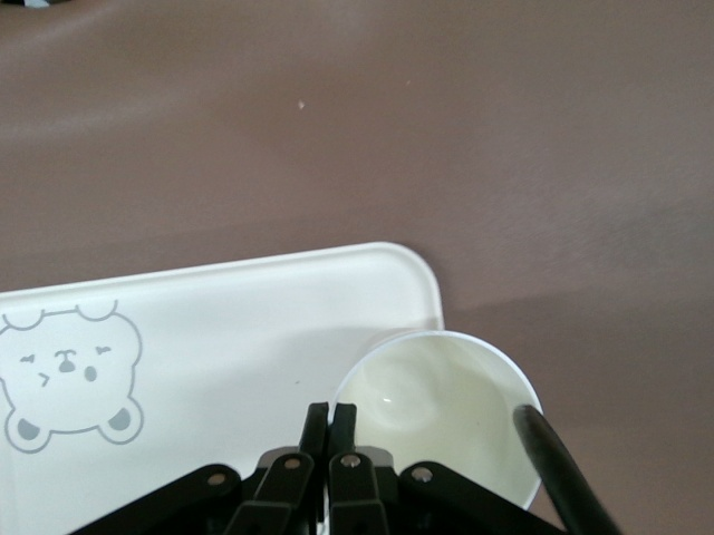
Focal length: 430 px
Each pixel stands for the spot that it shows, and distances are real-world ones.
Calculate the distance from pixel [571, 263] to pixel [161, 301].

0.245 m

In this picture, how far from the camera is pixel [50, 84]?

0.275 m

What's the camera depth reading for pixel [377, 139]?

0.255 m

Which object lies further away from the lens, pixel [370, 410] or pixel [117, 48]?

pixel [117, 48]

